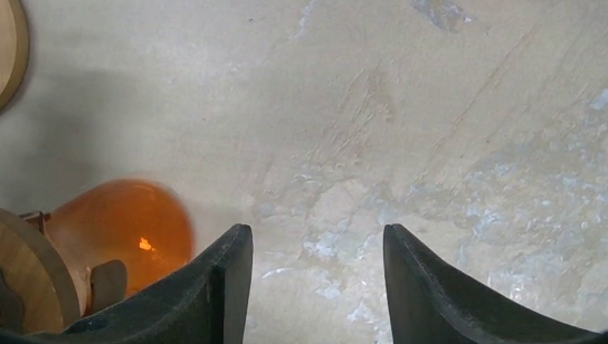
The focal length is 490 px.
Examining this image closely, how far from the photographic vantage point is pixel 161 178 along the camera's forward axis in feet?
1.110

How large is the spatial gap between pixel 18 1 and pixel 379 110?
26.0 centimetres

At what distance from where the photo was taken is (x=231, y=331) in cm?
11.3

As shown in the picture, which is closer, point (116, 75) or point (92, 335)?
point (92, 335)

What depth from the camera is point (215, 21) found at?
0.322 meters

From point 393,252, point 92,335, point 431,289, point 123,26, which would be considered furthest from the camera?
point 123,26

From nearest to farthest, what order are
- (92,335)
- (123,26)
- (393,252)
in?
1. (92,335)
2. (393,252)
3. (123,26)

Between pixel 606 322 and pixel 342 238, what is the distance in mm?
174

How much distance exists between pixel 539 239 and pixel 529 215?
0.055 feet

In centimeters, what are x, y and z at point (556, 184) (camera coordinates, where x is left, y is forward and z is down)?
(-15.5, 29.2, 0.8)

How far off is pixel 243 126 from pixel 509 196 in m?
0.176

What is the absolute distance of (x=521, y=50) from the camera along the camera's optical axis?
289 mm

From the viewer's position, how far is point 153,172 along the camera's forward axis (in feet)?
1.112

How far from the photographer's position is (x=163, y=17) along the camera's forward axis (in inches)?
12.92

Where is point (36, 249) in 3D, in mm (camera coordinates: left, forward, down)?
(110, 201, 32)

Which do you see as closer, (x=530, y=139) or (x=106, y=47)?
(x=530, y=139)

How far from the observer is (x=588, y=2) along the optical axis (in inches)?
11.03

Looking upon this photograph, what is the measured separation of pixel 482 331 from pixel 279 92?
266mm

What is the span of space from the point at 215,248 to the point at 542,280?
253 mm

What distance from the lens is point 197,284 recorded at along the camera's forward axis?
9.5cm

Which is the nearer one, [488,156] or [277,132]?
[488,156]

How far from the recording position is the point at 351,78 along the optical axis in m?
0.309

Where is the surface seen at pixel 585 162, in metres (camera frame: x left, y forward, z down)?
(-0.171, 0.288, -0.006)
